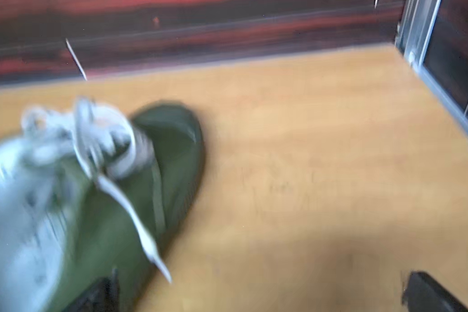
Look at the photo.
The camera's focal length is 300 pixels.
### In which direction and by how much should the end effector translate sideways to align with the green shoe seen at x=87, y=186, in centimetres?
That's 10.0 centimetres to the left.

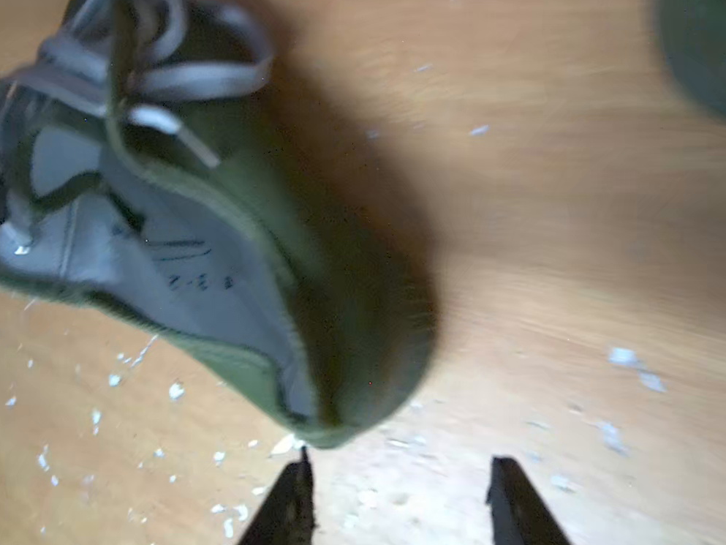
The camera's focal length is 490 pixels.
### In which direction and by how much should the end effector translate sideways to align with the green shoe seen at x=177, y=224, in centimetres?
That's 8.0 centimetres to the left.

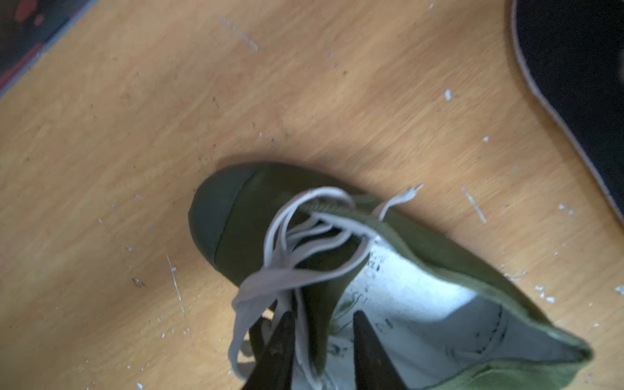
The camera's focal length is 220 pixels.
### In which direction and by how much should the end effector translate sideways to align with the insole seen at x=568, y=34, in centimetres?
That's 18.6 centimetres to the right.

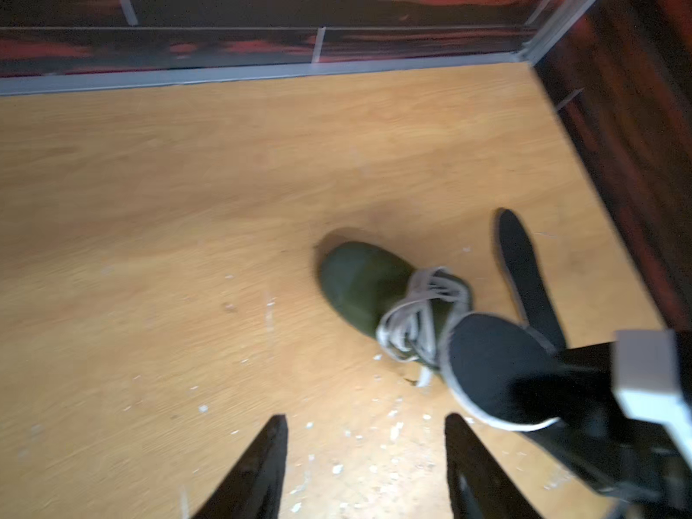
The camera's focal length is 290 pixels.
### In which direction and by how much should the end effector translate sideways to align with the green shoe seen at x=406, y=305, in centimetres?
That's 4.9 centimetres to the right.

